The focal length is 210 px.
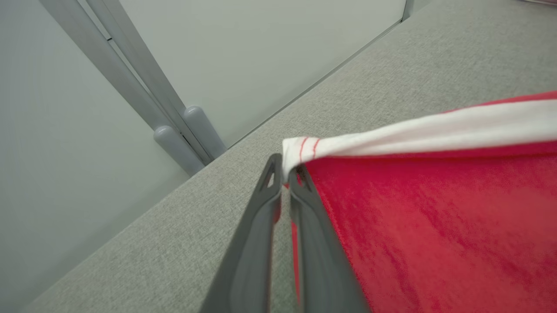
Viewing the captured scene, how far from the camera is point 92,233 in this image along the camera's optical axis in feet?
1.328

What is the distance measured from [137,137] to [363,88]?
1.139 feet

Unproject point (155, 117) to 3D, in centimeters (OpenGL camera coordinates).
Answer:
(-19.9, 5.3, -34.3)

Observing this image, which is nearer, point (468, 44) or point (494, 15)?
point (468, 44)

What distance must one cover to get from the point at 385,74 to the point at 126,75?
32.9cm

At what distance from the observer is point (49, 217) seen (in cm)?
34.2

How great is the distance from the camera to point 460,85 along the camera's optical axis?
181 mm

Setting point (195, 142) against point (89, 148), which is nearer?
point (89, 148)

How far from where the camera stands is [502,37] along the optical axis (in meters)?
0.220

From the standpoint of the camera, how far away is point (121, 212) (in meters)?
0.421

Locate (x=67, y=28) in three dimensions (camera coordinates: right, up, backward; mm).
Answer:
(-241, 140, -229)

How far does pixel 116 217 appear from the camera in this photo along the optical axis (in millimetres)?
420

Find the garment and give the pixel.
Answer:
(435, 226)

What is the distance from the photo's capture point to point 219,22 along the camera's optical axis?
1.112 feet

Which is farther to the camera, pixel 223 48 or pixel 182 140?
pixel 182 140

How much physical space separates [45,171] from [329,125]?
0.418 metres

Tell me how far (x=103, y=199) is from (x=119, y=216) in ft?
0.183

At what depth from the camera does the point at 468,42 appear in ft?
0.739
